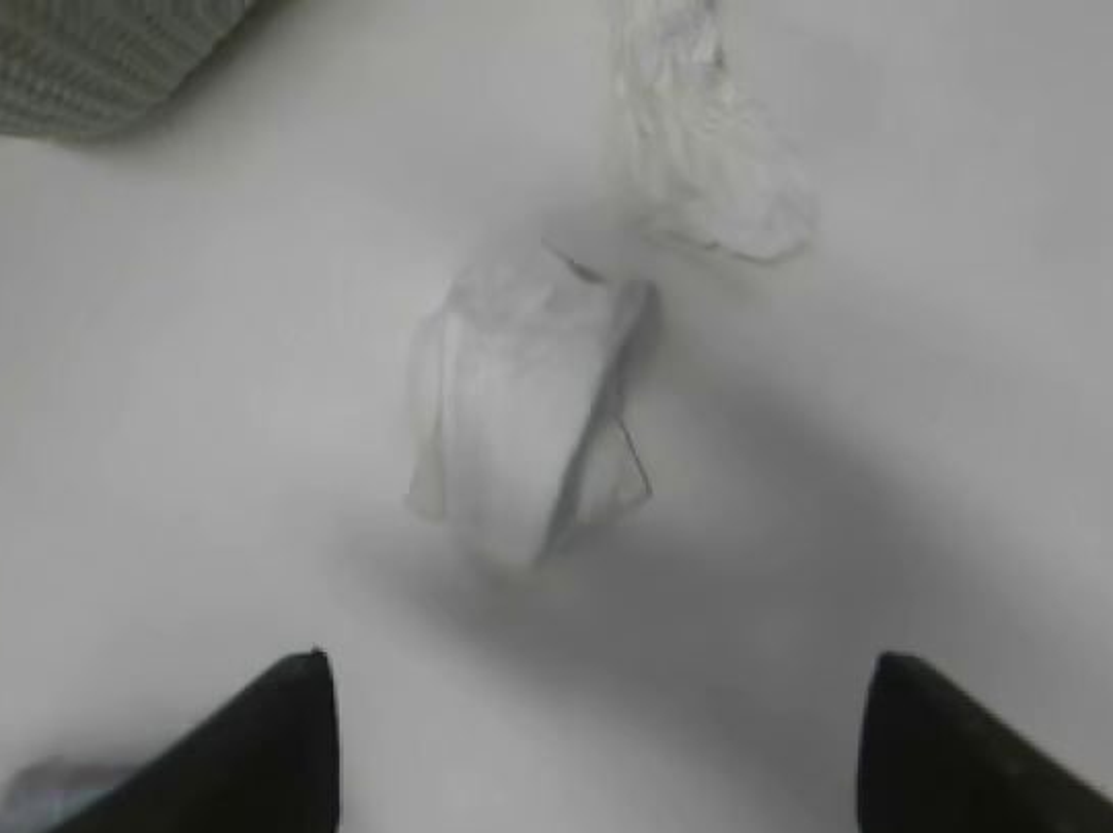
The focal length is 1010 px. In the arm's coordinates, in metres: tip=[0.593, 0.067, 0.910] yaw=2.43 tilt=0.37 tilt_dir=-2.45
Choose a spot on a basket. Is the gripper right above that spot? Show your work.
Basket: at (64, 70)
Going straight down, the gripper lands at: (552, 588)
Error right in the picture ≈ -0.095 m
Error up in the picture ≈ 0.106 m
Picture right, in the arm's axes = (cos(yaw), sin(yaw)) = (cos(2.43), sin(2.43)) = (-0.757, 0.653)
Picture up, in the arm's axes = (-sin(yaw), cos(yaw)) = (-0.653, -0.757)
Move = error right × picture right + error up × picture up = -0.095 × (-0.757, 0.653) + 0.106 × (-0.653, -0.757) = (0.003, -0.142) m
Target = tip + move = (0.593, 0.067) + (0.003, -0.142) = (0.596, -0.075) m
Distance to move = √(0.003² + (-0.142)²) = 0.142 m
Lined up (within 0.02 m)? 0.142 ≥ 0.02, so no
